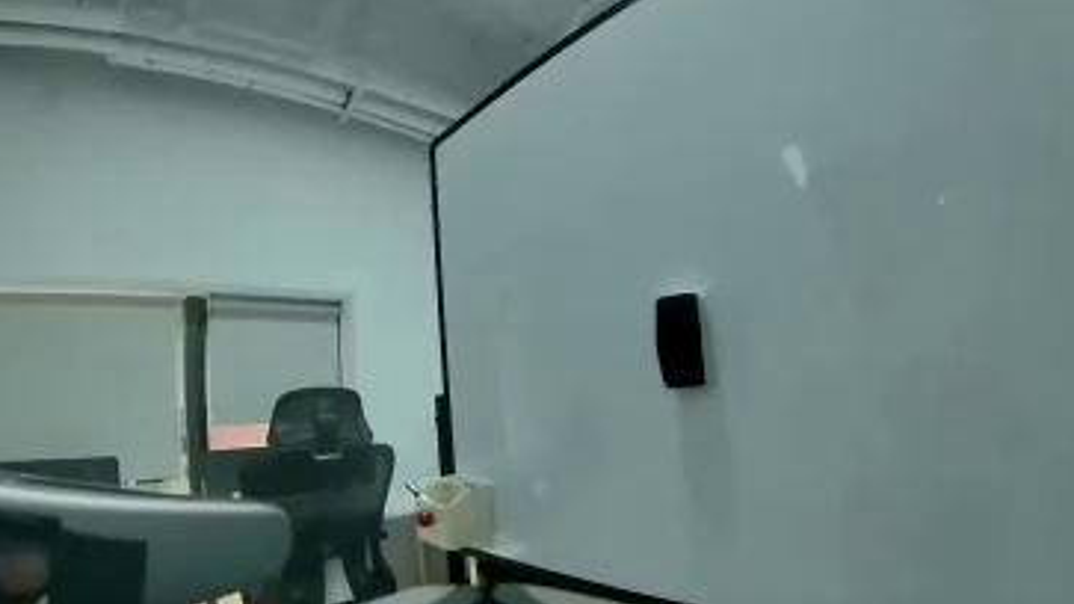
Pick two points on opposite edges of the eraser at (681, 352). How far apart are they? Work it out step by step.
Real size ≈ 11.0 cm
Edges: (676, 293), (684, 388)
Size in the image = sqrt((684 - 676)^2 + (388 - 293)^2) = 95 px
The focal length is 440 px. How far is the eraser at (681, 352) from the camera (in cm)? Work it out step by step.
Distance = focal length * real size / size in the image = 440 * 11.0 / 95 = 50.9 cm
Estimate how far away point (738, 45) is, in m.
0.433
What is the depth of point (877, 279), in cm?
34.6
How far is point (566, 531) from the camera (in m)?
0.647
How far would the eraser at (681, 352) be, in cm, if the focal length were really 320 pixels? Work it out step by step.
Distance = focal length * real size / size in the image = 320 * 11.0 / 95 = 37.1 cm
